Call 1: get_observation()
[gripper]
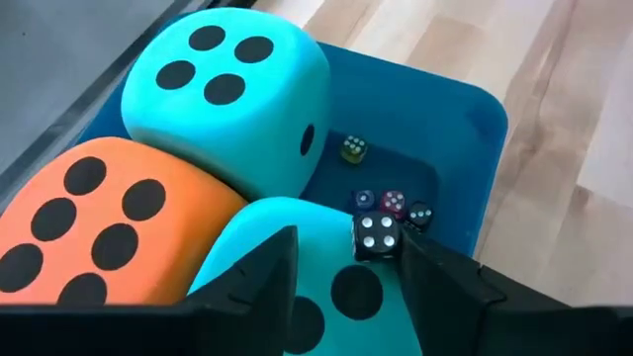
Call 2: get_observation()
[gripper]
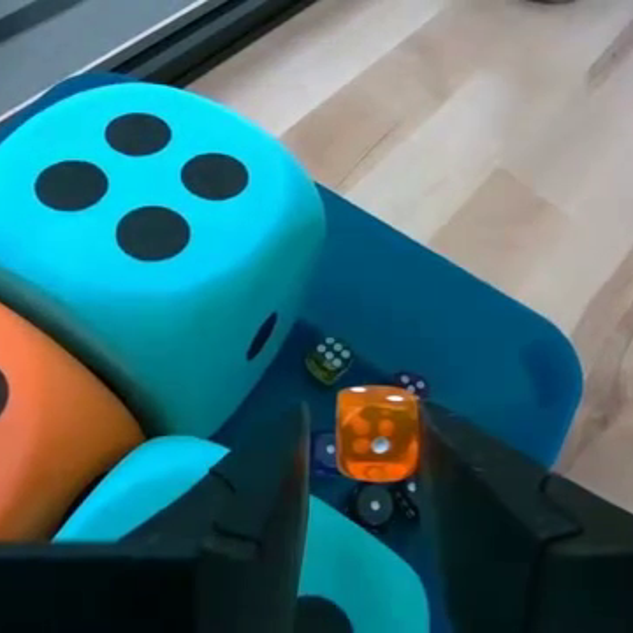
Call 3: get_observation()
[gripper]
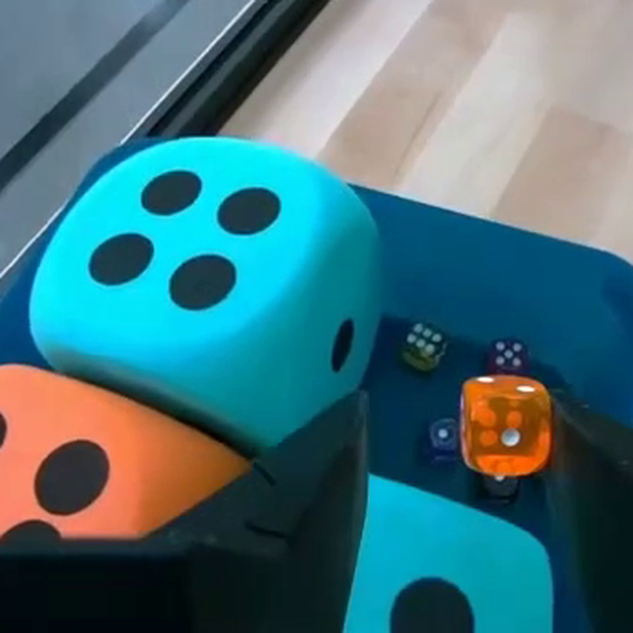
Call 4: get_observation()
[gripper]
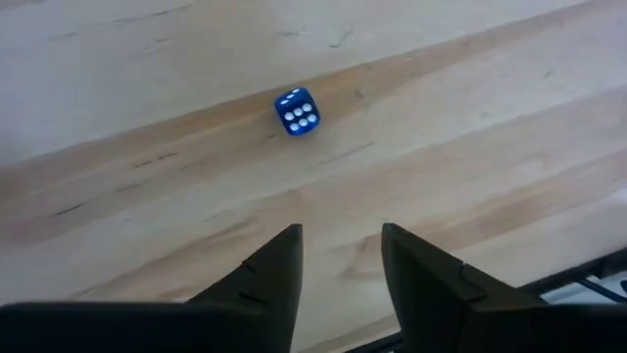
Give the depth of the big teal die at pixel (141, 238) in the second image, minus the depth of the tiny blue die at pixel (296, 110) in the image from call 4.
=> 0.8 in.
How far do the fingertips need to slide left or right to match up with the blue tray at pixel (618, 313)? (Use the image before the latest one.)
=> 2.1 in right.
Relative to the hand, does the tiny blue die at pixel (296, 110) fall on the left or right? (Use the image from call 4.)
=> Left.
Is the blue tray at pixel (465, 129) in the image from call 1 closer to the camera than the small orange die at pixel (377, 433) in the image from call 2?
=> No.
